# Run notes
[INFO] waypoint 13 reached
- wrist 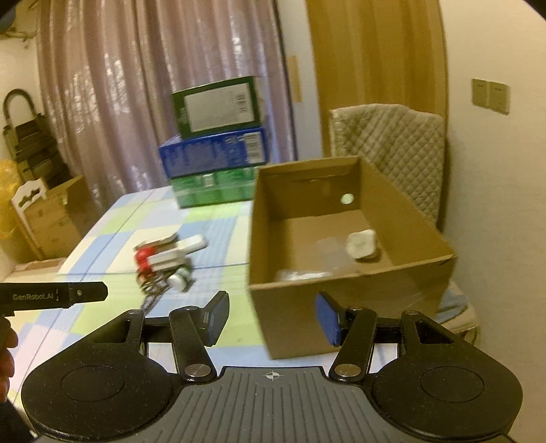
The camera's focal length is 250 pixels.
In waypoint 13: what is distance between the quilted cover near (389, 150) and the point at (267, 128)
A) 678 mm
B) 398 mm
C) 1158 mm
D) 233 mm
B
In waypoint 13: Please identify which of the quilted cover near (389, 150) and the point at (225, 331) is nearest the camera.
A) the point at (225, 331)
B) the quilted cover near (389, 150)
A
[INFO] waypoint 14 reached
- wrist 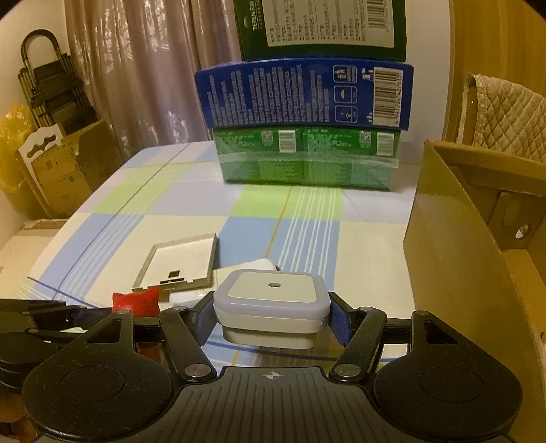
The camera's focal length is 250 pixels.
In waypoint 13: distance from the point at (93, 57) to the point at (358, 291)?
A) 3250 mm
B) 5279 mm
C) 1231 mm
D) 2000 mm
D
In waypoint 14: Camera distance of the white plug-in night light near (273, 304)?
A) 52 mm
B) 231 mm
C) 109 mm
C
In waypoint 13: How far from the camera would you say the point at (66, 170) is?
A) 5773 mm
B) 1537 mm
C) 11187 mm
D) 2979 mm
B
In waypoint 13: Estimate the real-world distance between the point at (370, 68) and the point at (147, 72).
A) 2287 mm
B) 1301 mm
B
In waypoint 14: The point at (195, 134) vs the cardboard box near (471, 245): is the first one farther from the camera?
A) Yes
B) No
A
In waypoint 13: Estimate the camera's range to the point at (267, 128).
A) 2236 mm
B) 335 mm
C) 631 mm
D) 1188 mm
C
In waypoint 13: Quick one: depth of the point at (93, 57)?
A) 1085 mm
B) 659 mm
A
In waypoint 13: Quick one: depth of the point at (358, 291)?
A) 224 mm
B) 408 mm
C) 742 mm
A
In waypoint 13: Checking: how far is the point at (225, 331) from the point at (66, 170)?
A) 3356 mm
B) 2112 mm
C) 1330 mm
B
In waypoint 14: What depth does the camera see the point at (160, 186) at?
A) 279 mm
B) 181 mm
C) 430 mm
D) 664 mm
C
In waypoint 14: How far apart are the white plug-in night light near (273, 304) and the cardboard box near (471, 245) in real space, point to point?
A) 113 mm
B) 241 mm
A
